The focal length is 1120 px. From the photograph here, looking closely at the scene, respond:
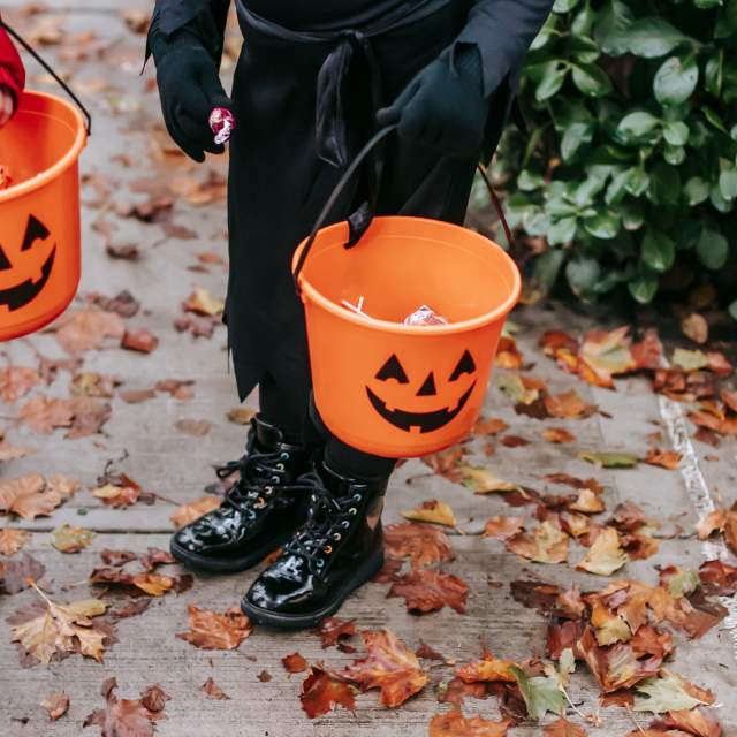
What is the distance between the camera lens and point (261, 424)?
2.66 metres

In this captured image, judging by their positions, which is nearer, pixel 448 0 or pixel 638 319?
pixel 448 0

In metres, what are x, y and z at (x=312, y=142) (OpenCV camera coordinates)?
(-0.11, -0.46, 2.25)

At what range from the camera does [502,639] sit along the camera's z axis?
252 cm

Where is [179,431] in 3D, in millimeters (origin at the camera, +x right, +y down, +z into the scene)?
(-540, 179, 3191)

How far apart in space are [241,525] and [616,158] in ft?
5.41

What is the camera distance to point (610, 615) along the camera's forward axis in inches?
101

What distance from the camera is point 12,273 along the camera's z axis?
2.12 m

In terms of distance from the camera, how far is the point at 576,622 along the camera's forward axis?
8.36 ft

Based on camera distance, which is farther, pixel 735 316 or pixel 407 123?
pixel 735 316

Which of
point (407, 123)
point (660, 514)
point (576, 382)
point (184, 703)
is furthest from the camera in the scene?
point (576, 382)

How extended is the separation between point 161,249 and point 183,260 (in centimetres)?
13

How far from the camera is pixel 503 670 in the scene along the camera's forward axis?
2.40 meters

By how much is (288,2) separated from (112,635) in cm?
140

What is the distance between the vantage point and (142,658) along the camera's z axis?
95.7 inches

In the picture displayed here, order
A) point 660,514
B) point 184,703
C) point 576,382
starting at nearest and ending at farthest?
1. point 184,703
2. point 660,514
3. point 576,382

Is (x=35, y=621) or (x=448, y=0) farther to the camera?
(x=35, y=621)

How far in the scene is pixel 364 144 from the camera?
7.29ft

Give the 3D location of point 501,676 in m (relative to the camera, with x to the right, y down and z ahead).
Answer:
(0.28, 0.66, 2.40)

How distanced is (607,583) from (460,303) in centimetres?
85

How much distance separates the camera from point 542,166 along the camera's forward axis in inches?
150

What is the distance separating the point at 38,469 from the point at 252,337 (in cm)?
85

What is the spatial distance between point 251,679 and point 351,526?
0.41 m
